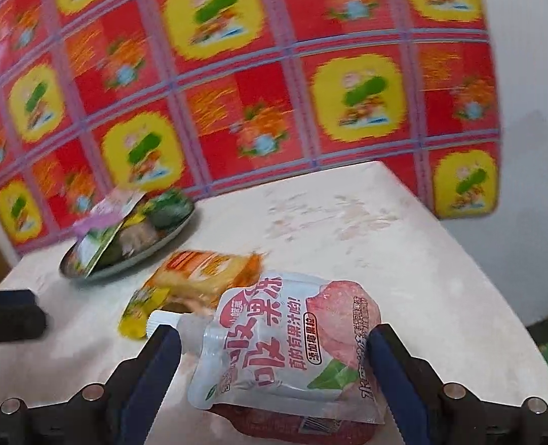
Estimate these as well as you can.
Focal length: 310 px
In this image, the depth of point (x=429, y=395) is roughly 6.6 cm.
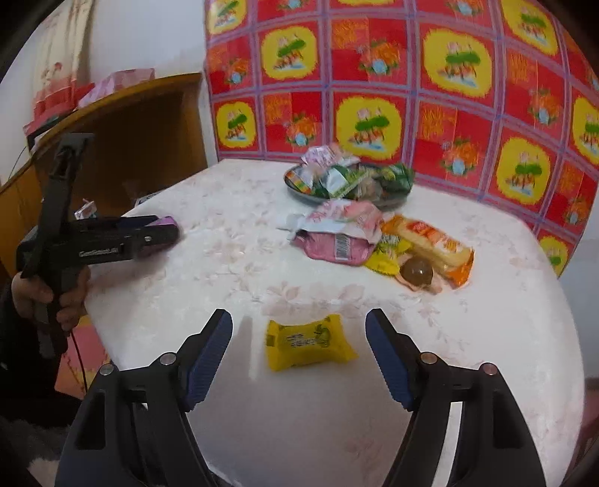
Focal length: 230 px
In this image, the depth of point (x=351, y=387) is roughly 10.9 cm.
